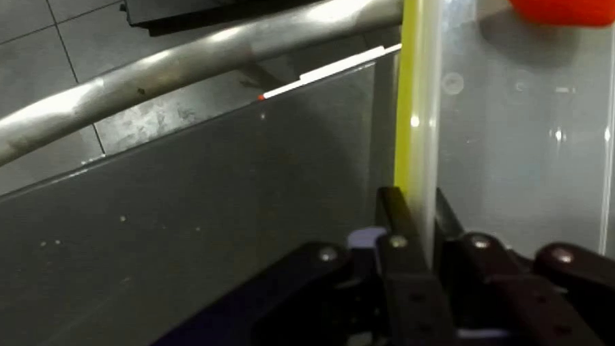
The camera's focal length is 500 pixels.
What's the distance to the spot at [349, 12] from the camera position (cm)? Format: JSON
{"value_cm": 29.3}
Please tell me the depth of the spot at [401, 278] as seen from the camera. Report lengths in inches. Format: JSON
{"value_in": 4.1}
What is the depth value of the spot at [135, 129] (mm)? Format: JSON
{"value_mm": 1000}
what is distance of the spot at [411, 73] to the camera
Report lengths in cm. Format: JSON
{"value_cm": 16.7}
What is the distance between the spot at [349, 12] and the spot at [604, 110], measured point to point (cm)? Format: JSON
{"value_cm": 14.8}
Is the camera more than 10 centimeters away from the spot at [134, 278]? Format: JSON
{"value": true}
